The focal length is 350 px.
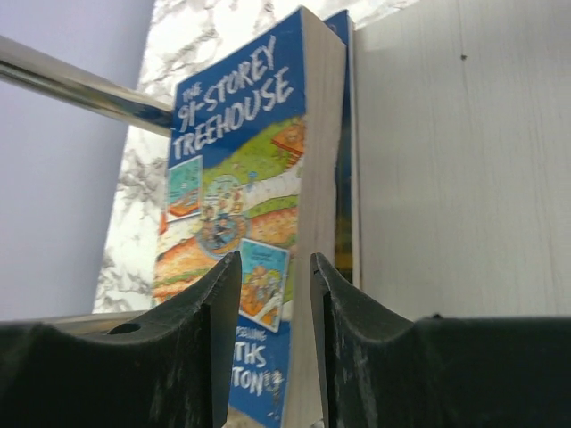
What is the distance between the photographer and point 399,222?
0.570 ft

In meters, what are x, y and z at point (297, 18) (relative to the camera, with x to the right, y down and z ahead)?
(0.005, -0.097, 0.170)

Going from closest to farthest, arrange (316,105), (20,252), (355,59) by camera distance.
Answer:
1. (316,105)
2. (355,59)
3. (20,252)

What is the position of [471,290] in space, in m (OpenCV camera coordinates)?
(0.080, 0.032, 0.151)

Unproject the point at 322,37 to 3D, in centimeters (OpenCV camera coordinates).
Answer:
(1.7, -9.2, 17.7)

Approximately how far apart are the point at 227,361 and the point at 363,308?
53mm

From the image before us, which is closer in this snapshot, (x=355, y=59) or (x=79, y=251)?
(x=355, y=59)

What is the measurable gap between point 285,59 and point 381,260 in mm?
113

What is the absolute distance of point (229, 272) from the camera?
0.12 meters

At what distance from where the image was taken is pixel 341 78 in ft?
0.62

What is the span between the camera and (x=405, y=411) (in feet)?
0.12

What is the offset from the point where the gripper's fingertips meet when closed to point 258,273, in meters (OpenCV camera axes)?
(-0.009, 0.009, 0.029)

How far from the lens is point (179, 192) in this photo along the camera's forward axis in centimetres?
23.5

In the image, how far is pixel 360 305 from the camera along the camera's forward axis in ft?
0.29

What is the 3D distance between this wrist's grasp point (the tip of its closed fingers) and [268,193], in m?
0.04

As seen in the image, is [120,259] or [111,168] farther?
[111,168]

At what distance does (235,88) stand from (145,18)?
1.501 feet

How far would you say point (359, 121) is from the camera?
19.3 cm

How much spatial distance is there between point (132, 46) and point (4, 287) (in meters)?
0.39

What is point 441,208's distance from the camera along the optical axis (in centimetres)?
16.3

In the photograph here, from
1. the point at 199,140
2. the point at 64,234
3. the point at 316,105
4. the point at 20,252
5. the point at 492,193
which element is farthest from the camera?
the point at 64,234

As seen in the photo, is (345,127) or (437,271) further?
(345,127)

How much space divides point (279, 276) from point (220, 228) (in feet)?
0.18

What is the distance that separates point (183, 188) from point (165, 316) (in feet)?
0.53

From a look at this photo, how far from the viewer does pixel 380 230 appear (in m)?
0.18

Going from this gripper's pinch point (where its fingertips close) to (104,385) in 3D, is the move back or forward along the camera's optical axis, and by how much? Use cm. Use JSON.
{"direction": "back", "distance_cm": 10.3}

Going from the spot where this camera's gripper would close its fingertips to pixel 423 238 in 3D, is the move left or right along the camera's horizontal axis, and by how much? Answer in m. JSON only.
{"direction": "right", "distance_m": 0.070}
